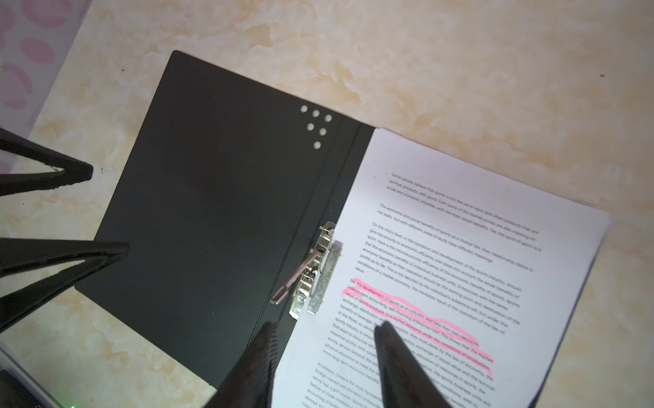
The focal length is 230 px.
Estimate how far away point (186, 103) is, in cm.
27.9
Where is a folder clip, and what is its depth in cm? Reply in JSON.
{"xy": [314, 271], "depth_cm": 23.6}
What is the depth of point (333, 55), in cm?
25.4
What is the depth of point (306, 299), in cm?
23.4
